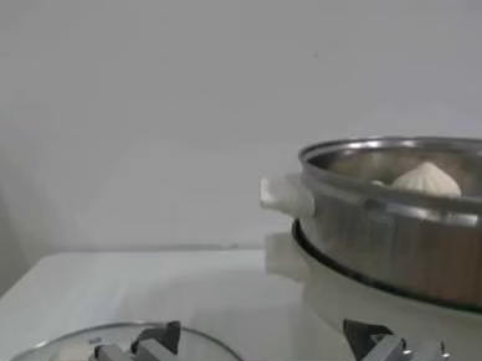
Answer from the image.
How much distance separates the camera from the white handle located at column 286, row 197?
approx. 33.8 cm

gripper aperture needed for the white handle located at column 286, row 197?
approx. 4.4 cm

